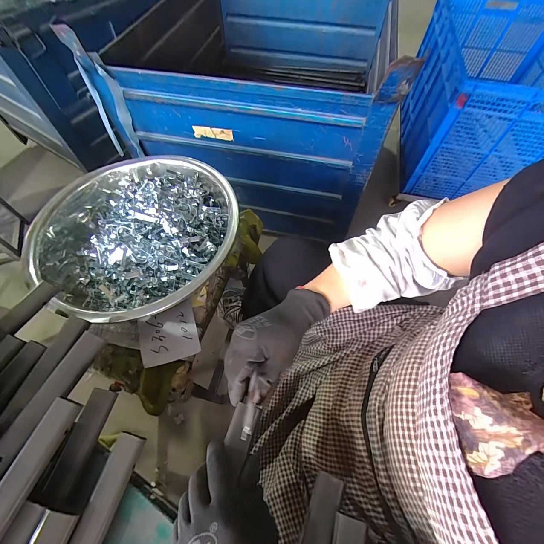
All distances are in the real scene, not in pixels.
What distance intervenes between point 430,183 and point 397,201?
0.557 ft

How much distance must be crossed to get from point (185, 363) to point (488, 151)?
1.42 m

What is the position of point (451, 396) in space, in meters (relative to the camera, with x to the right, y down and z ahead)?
(0.119, 0.083, 0.175)

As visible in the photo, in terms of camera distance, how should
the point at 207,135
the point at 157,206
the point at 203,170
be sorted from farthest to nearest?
the point at 207,135, the point at 203,170, the point at 157,206

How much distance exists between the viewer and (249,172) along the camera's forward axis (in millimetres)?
891

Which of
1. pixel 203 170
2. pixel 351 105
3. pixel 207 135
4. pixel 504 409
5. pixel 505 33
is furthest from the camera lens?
pixel 505 33

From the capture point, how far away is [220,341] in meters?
1.06

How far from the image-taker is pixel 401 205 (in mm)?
1422

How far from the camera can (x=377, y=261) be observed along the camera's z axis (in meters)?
0.33

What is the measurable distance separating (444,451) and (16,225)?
187.7 cm

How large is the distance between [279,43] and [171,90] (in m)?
1.17

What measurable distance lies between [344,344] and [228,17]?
66.94 inches

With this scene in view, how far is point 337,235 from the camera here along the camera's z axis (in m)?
1.07

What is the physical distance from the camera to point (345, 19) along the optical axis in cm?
134.4

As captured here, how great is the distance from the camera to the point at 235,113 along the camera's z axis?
72.9 cm

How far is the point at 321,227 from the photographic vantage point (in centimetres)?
105.3

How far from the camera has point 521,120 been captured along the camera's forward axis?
3.299ft

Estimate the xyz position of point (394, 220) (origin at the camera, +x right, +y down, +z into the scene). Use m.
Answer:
(0.163, -0.069, 0.352)

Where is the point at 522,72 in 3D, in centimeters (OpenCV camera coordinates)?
(150.1, -119.9, 158.3)

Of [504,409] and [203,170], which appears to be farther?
[203,170]

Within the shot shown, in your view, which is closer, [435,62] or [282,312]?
[282,312]

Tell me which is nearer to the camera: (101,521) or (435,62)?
(101,521)

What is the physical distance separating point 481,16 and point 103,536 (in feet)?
8.39
